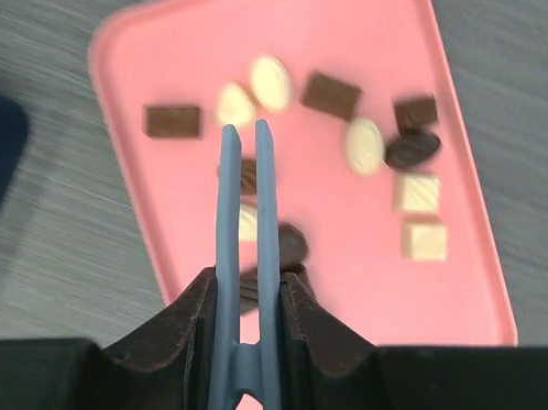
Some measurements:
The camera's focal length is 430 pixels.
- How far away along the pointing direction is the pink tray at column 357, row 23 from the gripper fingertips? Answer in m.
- 0.202 meters.
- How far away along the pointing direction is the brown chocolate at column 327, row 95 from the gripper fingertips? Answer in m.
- 0.158 meters.
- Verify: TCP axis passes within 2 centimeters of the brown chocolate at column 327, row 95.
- No.
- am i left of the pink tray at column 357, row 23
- Yes.
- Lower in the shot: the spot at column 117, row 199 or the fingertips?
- The fingertips.
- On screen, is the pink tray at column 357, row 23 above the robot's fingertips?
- Yes.
